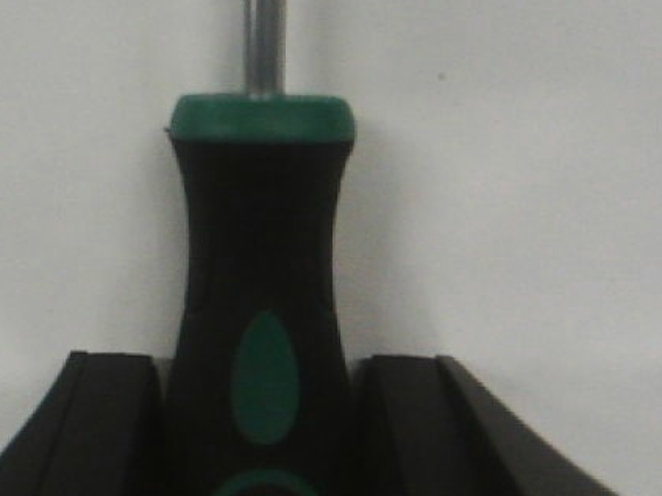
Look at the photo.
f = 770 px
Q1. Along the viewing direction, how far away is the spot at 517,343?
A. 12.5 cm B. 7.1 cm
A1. A

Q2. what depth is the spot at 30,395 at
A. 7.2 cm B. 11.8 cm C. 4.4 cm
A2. B

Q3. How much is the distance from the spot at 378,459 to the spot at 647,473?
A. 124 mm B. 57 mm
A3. B

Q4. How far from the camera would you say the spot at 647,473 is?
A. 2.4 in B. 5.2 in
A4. B

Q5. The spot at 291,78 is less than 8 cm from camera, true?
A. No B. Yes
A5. A

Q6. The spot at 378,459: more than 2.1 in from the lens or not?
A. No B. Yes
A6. B

